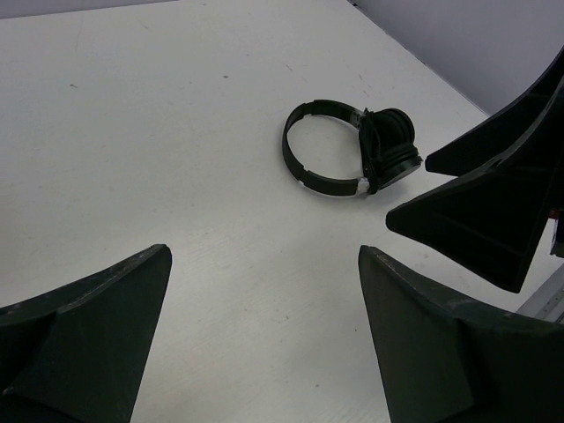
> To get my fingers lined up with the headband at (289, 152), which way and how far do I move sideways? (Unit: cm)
right by 2.1
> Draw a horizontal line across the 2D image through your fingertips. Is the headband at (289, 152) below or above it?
Above.
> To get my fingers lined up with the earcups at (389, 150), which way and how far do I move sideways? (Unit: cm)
right by 14.2
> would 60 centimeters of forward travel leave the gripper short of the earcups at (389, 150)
No.
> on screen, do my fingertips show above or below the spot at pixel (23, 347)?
Above.
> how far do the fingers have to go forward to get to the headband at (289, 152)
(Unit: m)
0.251
